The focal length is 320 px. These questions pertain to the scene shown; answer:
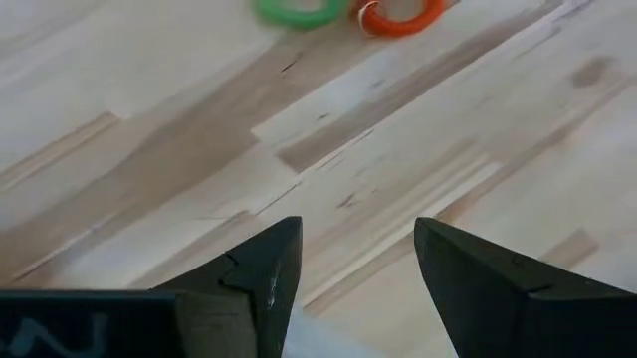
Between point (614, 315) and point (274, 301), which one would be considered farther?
point (274, 301)

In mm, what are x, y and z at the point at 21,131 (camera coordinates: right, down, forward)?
(-172, -28, 183)

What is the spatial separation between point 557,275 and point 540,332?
0.018 m

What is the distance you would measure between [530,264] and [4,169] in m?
0.252

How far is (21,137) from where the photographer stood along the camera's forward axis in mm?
183

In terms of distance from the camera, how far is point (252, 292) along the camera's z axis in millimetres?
61

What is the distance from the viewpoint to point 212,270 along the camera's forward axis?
0.066 metres

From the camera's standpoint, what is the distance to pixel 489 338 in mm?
64

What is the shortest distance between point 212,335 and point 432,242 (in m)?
0.062

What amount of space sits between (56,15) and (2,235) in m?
0.130

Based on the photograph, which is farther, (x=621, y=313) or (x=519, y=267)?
(x=519, y=267)

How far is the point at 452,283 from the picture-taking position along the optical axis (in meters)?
0.078

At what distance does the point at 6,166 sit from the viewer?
0.595 feet

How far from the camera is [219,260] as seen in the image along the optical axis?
0.071m

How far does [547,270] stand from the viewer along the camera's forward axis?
2.54 inches

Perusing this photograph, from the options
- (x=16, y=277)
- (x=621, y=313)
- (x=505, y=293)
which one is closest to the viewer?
(x=621, y=313)

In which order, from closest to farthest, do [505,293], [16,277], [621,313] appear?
[621,313]
[505,293]
[16,277]

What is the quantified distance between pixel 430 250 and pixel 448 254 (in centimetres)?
1.1

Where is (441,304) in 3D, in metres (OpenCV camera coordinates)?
(0.032, 0.032, 0.084)

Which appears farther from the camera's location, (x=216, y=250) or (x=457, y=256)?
(x=216, y=250)

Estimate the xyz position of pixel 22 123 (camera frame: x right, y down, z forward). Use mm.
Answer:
(-171, -33, 183)

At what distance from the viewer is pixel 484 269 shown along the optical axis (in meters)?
0.065

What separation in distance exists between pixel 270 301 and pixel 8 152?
204 millimetres
